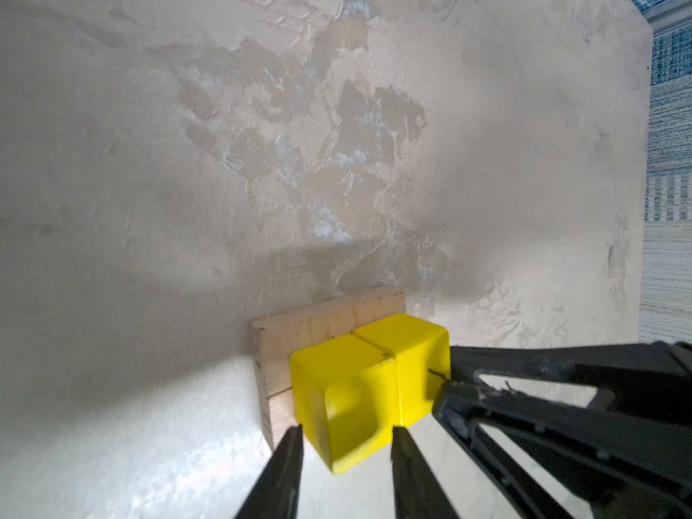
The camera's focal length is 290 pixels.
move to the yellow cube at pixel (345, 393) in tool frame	Left: 0.0 cm; up: 0.6 cm; forward: 0.4 cm.
